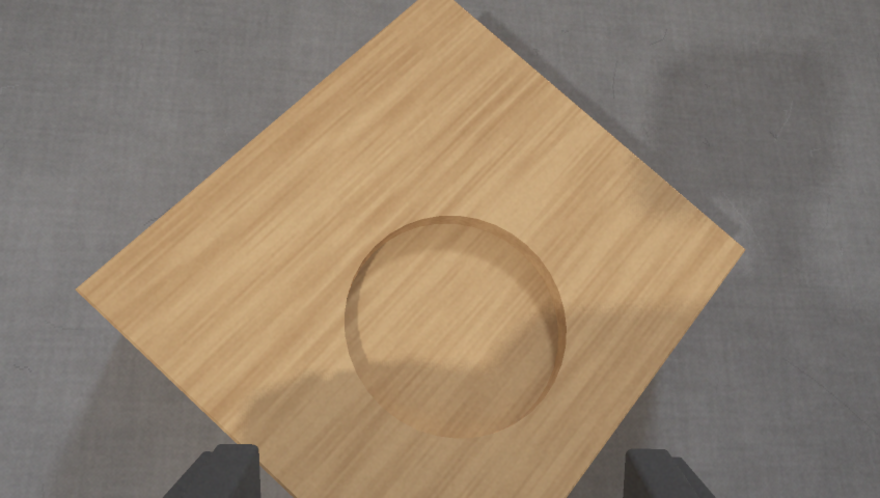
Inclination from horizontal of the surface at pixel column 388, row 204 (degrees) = 0
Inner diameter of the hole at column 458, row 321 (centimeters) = 5
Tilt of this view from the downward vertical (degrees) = 21
